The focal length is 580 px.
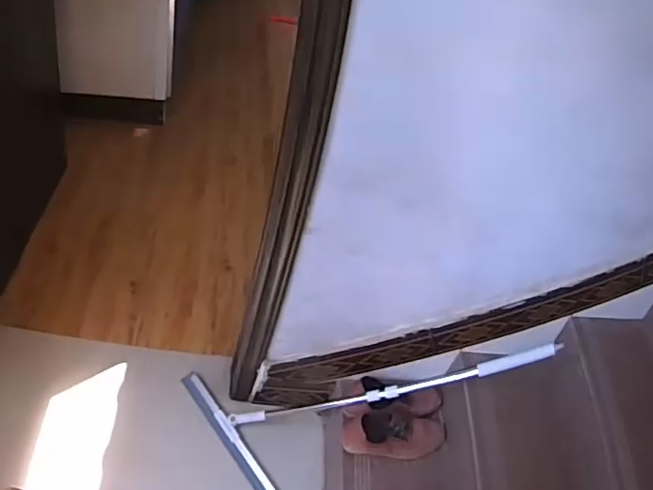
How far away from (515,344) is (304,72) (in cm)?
82.0

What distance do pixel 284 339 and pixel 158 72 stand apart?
1221mm

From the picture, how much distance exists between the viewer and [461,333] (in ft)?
4.437

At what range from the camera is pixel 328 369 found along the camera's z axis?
1421mm

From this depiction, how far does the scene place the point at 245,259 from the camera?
1.869 metres

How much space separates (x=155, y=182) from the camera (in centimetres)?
201.3

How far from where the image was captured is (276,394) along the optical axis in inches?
57.98

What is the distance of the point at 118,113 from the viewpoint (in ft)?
6.749

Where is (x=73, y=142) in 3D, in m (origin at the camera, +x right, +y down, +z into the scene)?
(-0.918, -0.383, 1.955)

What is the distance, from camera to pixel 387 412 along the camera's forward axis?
1.335m

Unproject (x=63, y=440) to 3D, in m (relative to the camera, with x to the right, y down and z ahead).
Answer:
(-0.620, 0.501, 1.277)

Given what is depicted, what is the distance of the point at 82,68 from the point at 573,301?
1.655 m

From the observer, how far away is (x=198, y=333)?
1616mm

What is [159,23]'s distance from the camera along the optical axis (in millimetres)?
1904

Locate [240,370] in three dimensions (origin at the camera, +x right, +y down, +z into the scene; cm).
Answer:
(-20.6, 31.7, 143.2)
